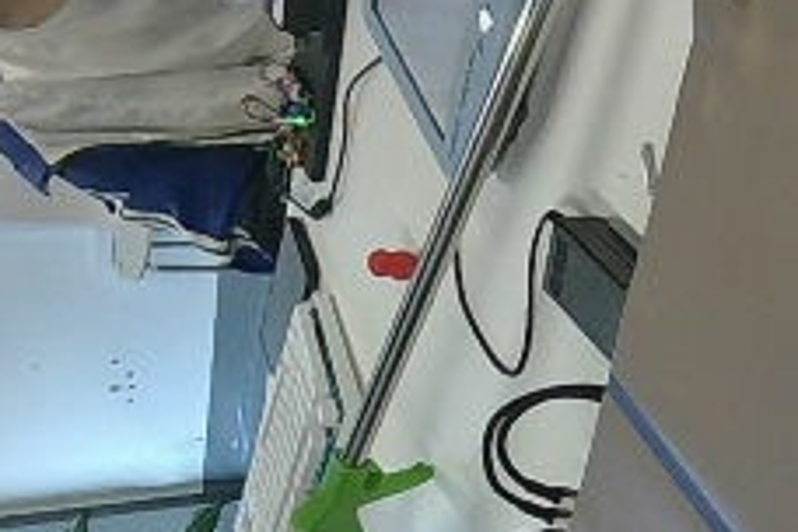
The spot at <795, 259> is 0.000 m above the table.
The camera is 0.361 m above the table.
